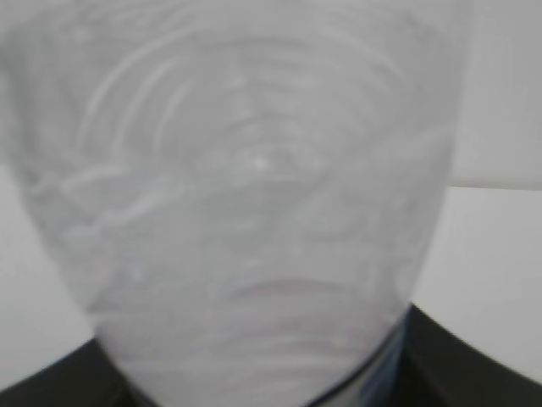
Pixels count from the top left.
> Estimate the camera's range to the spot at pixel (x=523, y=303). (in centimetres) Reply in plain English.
The spot at pixel (x=523, y=303) sits about 31.0 cm away.
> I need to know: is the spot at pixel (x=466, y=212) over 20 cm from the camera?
yes
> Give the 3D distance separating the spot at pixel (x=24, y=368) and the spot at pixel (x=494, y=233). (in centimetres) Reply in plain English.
Just about 37.4 cm.
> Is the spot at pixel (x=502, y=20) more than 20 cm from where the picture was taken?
yes
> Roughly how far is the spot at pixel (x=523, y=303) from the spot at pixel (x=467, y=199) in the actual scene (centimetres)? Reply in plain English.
Approximately 12.5 cm.
